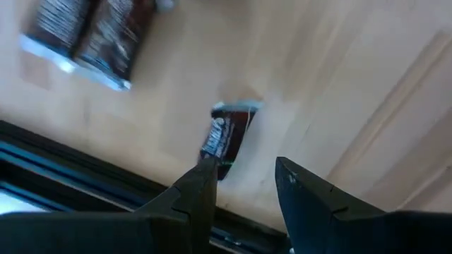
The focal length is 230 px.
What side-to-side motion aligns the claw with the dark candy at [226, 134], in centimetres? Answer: left by 1.1
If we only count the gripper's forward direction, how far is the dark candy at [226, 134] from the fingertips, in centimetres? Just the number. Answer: 3.8
